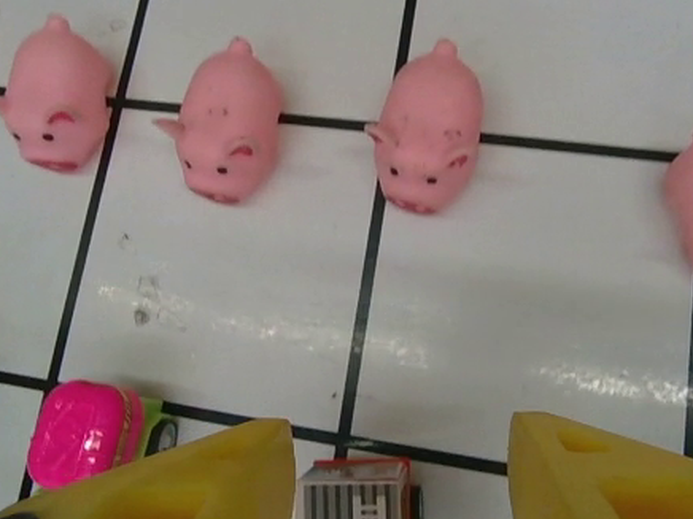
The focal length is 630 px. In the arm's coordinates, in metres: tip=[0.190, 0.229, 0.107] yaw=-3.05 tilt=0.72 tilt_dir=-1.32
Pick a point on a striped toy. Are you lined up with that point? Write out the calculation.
Striped toy: pixel (358, 516)
Where the gripper would land if lowered straight down: (445, 412)
Error right in the image ≈ -0.019 m
Error up in the image ≈ -0.022 m
Image right, in the arm's axes = (cos(yaw), sin(yaw)) = (cos(-3.05), sin(-3.05)) = (-0.996, -0.091)
Image up, in the arm's axes = (-sin(yaw), cos(yaw)) = (0.091, -0.996)
Move = error right · image right + error up · image up = -0.019 · (-0.996, -0.091) + (-0.022) · (0.091, -0.996) = (0.017, 0.024) m
New position = tip + move = (0.190, 0.229) + (0.017, 0.024) = (0.207, 0.253) m
Length of the move = √(0.017² + 0.024²) = 0.029 m
Lined up (within 0.02 m)? 0.029 ≥ 0.02, so no
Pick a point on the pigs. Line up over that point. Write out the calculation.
Pigs: pixel (426, 124)
Where the gripper would land if lowered straight down: (445, 412)
Error right in the image ≈ -0.001 m
Error up in the image ≈ 0.081 m
Image right, in the arm's axes = (cos(yaw), sin(yaw)) = (cos(-3.05), sin(-3.05)) = (-0.996, -0.091)
Image up, in the arm's axes = (-sin(yaw), cos(yaw)) = (0.091, -0.996)
Move = error right · image right + error up · image up = -0.001 · (-0.996, -0.091) + 0.081 · (0.091, -0.996) = (0.008, -0.081) m
New position = tip + move = (0.190, 0.229) + (0.008, -0.081) = (0.198, 0.148) m
Length of the move = √(0.008² + (-0.081)²) = 0.081 m
Lined up before moving (within 0.02 m)? 0.081 ≥ 0.02, so no
